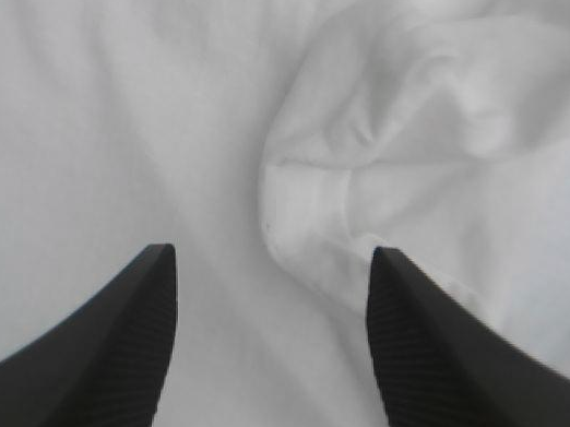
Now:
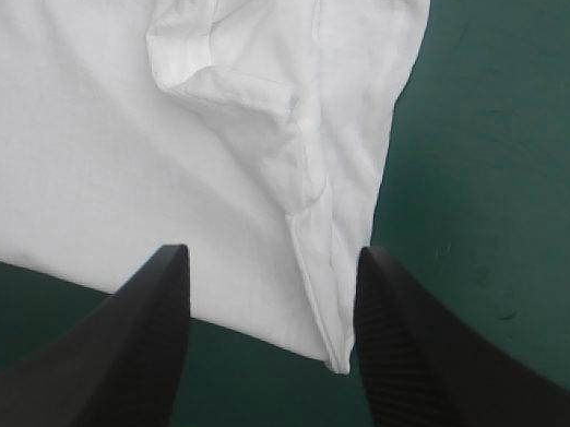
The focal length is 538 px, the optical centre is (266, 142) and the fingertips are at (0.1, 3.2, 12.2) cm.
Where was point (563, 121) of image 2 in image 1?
out of view
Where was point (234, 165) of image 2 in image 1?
[341, 362]
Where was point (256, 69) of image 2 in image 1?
[419, 251]
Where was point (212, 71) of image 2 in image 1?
[347, 243]
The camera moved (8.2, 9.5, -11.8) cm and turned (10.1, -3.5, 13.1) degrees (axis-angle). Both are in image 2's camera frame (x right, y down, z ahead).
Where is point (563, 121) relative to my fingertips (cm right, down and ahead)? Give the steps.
In image 1: out of view, so can't triangulate
Estimated depth ≈ 26.8 cm
Right of the camera = (x − centre x) × depth / focal length = (563 − 266) × 26.8 / 538 = 14.8 cm
Down from the camera = (y − centre y) × depth / focal length = (121 − 142) × 26.8 / 538 = -1.0 cm
Offset = (right, down, depth) − fingertips = (14.8, -1.0, 26.8) − (0.1, 3.2, 12.2) = (14.7, -4.2, 14.6) cm
Between the fingers? no
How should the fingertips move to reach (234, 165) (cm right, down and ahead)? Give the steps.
In image 1: (341, 362)
Lens distortion: small
Corrected for the turn = (341, 362) rotated by (-10.1, 3.5, -13.1) degrees = (448, 456)
Parallax in y = 456 − 165 = 291 px
Pixels from centre = 456 − 142 = 314 px
Depth = (focal length × move down − pixels from centre × move ahead) / parallax = (538 × 9.5 − 314 × (-11.8)) / 291 = (5111 − (-3705.2)) / 291 = 8816.2 / 291 = 30.3 cm
Right of the camera = (x − centre x) × depth / focal length = (234 − 266) × 30.3 / 538 = -1.8 cm
Down from the camera = (y − centre y) × depth / focal length = (165 − 142) × 30.3 / 538 = 1.3 cm
Offset = (right, down, depth) − fingertips = (-1.8, 1.3, 30.3) − (0.1, 3.2, 12.2) = (-1.9, -1.9, 18.1) cm
Between the fingers? no
